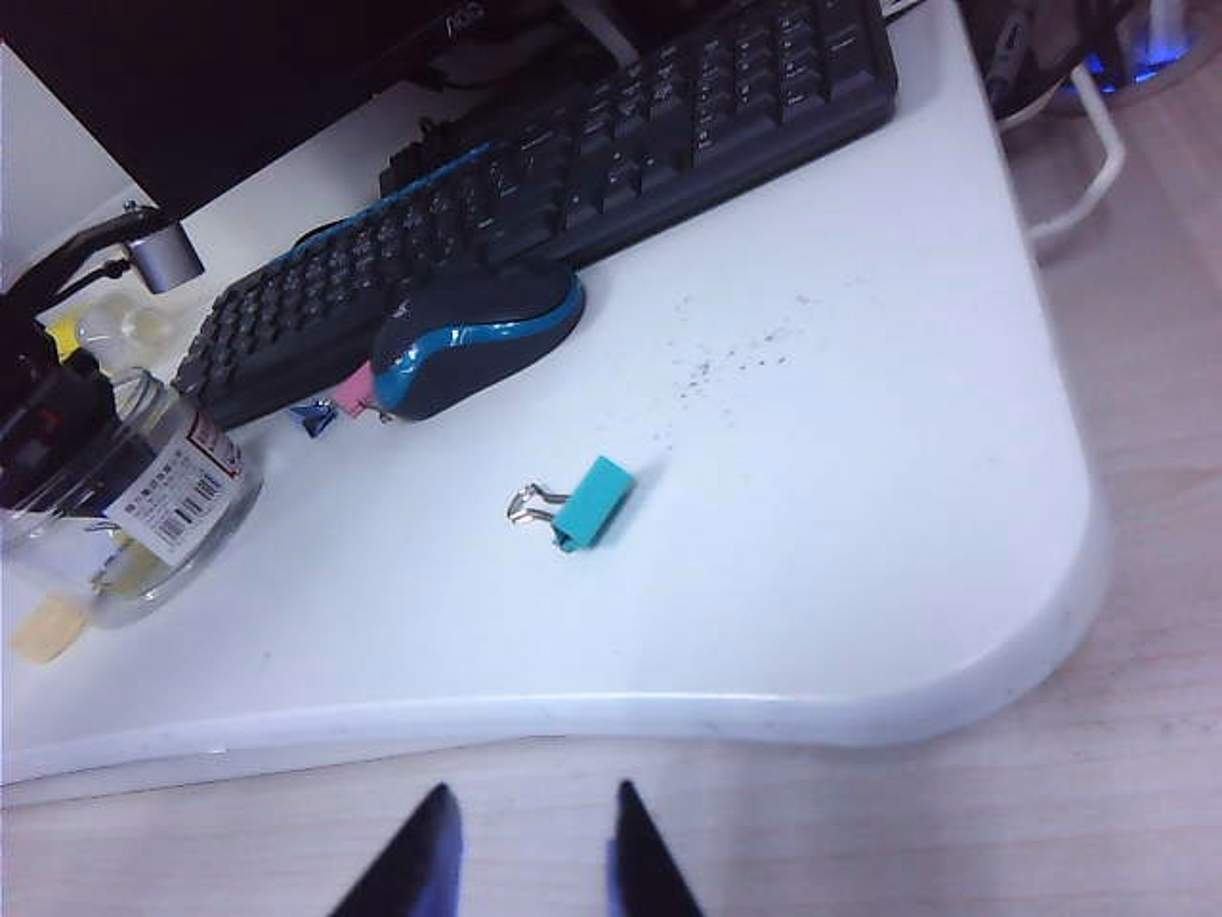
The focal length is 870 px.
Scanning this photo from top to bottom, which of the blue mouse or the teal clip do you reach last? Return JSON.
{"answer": "the teal clip"}

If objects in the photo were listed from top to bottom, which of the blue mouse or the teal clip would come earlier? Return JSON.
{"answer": "the blue mouse"}

